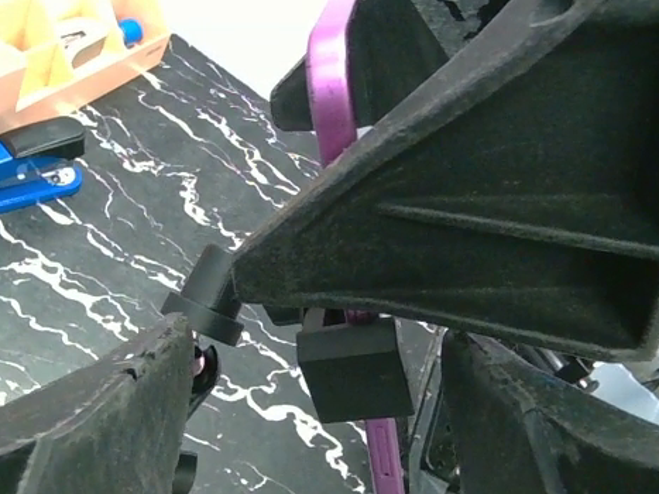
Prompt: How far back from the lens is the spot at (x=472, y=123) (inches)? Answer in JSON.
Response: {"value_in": 4.0}

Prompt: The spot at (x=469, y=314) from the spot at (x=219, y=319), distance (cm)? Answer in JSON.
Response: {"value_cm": 10.2}

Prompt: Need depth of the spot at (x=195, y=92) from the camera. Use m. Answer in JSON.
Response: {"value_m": 0.694}

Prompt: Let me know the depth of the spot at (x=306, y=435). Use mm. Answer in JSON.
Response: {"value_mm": 472}

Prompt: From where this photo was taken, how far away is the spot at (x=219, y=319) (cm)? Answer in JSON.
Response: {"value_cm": 19.7}

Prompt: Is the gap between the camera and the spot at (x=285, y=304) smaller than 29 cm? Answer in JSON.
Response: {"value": true}

